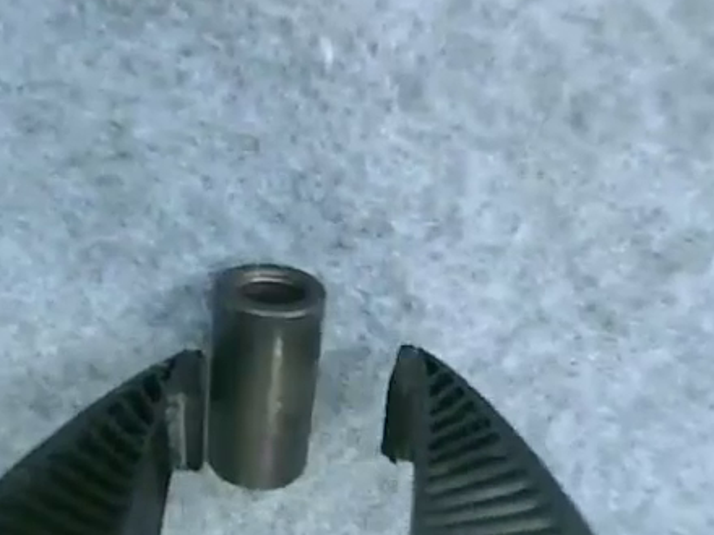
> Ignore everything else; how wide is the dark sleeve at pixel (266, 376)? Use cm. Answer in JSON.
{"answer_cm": 1.6}
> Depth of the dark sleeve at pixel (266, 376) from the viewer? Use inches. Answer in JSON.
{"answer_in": 4.2}
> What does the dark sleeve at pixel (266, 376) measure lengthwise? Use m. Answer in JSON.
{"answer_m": 0.034}
